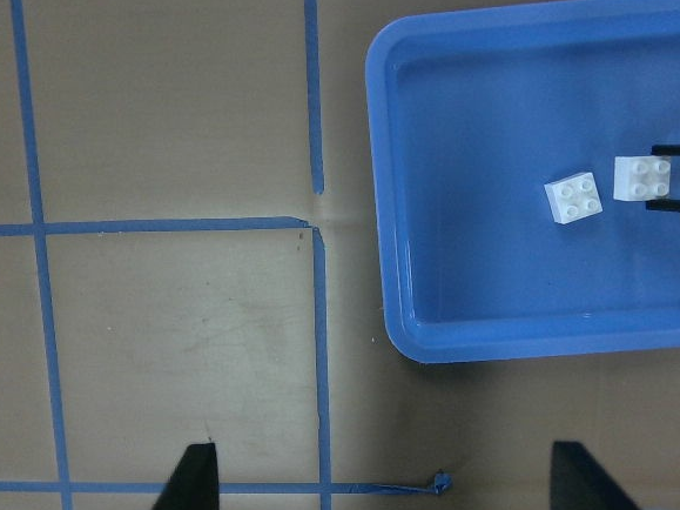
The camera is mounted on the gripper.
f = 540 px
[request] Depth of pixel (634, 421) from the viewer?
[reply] Close to 46.7 centimeters.
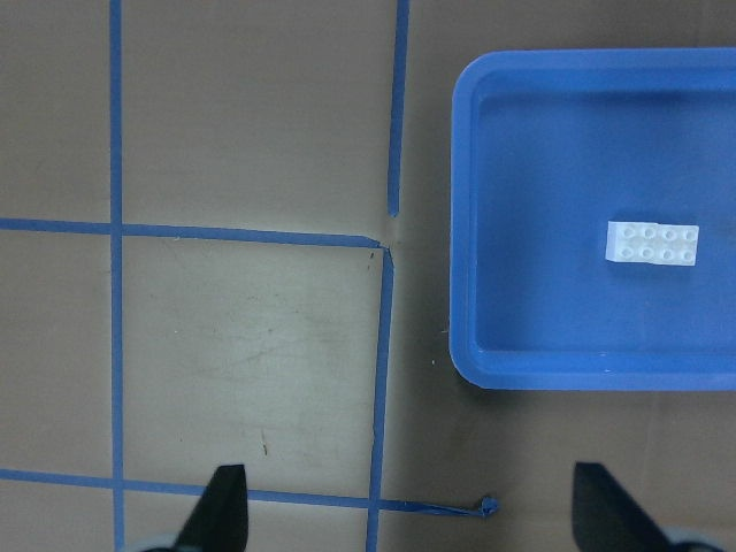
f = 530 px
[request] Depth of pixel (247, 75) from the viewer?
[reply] Close to 44.8 centimeters.
